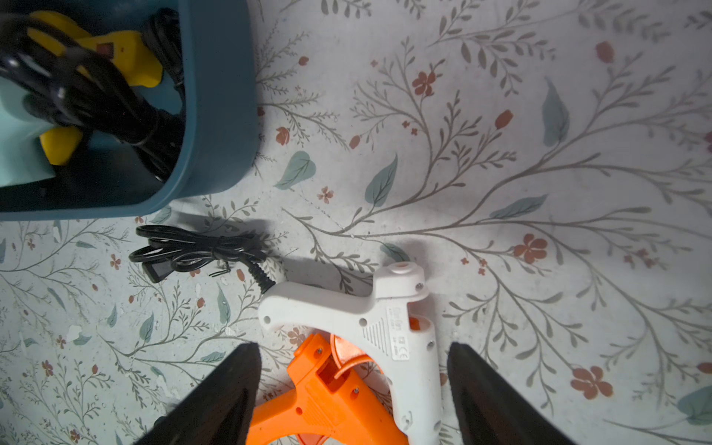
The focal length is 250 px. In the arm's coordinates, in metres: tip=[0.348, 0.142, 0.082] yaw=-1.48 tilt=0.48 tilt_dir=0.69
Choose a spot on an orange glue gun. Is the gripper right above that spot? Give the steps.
Orange glue gun: at (319, 388)
Where the gripper would land: (379, 305)
Gap right in the image ≈ -0.038 m
Gap up in the image ≈ -0.058 m
Image right, in the arm's axes = (cos(yaw), sin(yaw)) = (cos(-1.48), sin(-1.48)) = (0.091, -0.996)
Image up, in the arm's axes = (-sin(yaw), cos(yaw)) = (0.996, 0.091)
Move = gap right × image right + gap up × image up = -0.038 × (0.091, -0.996) + (-0.058) × (0.996, 0.091) = (-0.061, 0.033) m
Goal = tip + move = (0.348, 0.142) + (-0.061, 0.033) = (0.287, 0.175) m
Distance to move = √((-0.061)² + 0.033²) = 0.069 m
Lined up (within 0.02 m)? 0.069 ≥ 0.02, so no
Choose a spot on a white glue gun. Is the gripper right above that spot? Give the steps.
White glue gun: at (346, 307)
Where the gripper would land: (379, 305)
Gap right in the image ≈ -0.021 m
Gap up in the image ≈ -0.006 m
Image right, in the arm's axes = (cos(yaw), sin(yaw)) = (cos(-1.48), sin(-1.48)) = (0.091, -0.996)
Image up, in the arm's axes = (-sin(yaw), cos(yaw)) = (0.996, 0.091)
Move = gap right × image right + gap up × image up = -0.021 × (0.091, -0.996) + (-0.006) × (0.996, 0.091) = (-0.008, 0.020) m
Goal = tip + move = (0.348, 0.142) + (-0.008, 0.020) = (0.340, 0.162) m
Distance to move = √((-0.008)² + 0.020²) = 0.022 m
Lined up (within 0.02 m)? 0.022 ≥ 0.02, so no
